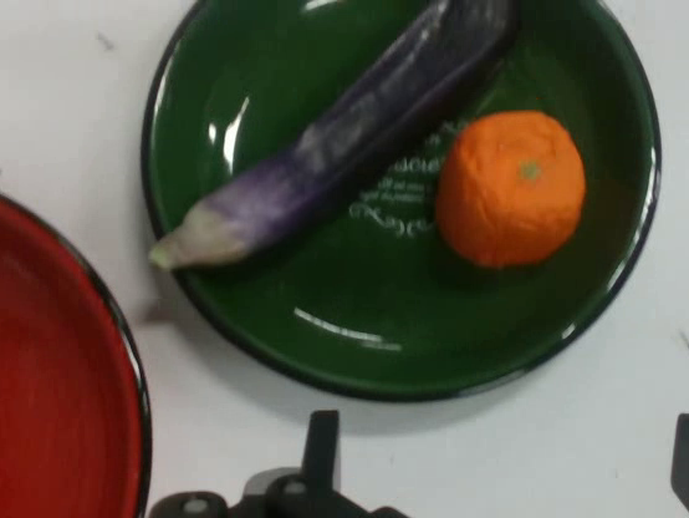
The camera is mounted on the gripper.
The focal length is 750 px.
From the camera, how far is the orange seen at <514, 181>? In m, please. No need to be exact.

approximately 0.30 meters

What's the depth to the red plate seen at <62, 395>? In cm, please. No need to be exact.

approximately 32 centimeters

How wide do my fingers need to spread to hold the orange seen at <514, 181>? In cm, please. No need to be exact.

approximately 6 centimeters

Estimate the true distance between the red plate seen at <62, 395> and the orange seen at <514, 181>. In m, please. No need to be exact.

approximately 0.21 meters

